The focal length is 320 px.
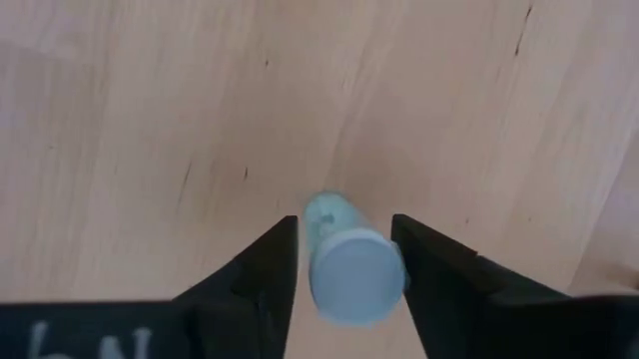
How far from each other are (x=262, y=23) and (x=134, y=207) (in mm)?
94

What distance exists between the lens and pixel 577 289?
165 mm

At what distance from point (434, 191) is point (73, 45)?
16.2 cm

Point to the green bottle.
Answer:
[344,258]

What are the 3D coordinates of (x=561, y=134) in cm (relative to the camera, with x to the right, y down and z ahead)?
(11.3, -2.1, 15.0)

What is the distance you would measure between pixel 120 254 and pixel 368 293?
0.377 ft

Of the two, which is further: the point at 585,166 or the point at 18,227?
the point at 585,166

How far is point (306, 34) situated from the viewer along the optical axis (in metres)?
0.132

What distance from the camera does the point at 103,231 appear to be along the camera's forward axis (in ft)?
0.450

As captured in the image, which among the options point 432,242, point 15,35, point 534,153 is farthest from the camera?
point 534,153

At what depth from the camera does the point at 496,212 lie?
6.05 inches

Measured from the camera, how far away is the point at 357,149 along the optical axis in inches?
5.59

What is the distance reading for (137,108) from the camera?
0.130 metres

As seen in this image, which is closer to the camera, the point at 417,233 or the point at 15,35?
the point at 417,233

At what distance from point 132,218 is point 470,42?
0.541 ft

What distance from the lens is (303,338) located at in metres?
0.155

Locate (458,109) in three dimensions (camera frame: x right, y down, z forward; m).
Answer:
(0.062, -0.031, 0.143)

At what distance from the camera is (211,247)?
0.143 metres
